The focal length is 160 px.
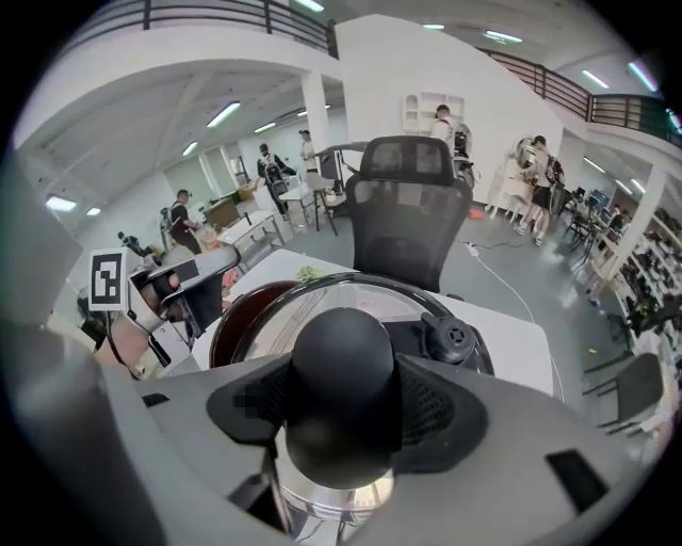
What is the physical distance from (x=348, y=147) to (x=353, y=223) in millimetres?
1826

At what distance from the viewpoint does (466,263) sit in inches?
60.40

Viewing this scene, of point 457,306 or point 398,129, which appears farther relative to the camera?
point 398,129

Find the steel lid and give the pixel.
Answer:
[319, 296]

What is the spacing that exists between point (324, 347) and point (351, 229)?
2251 millimetres

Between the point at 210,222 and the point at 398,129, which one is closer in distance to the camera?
the point at 398,129

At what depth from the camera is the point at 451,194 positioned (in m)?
0.501

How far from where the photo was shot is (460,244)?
1.755 metres

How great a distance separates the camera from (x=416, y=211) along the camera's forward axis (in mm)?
597

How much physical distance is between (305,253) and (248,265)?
89.1cm

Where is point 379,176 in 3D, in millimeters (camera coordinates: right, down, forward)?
(132, -388, 570)

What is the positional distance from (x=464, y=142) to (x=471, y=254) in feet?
6.636

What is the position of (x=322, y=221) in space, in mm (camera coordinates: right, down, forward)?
(-391, -883, 2550)

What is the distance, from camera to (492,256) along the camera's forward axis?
5.074ft

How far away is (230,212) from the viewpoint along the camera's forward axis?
3.598 metres

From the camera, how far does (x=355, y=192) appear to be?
0.660 m

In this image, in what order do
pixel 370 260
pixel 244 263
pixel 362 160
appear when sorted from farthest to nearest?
1. pixel 244 263
2. pixel 370 260
3. pixel 362 160

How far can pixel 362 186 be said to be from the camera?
630mm
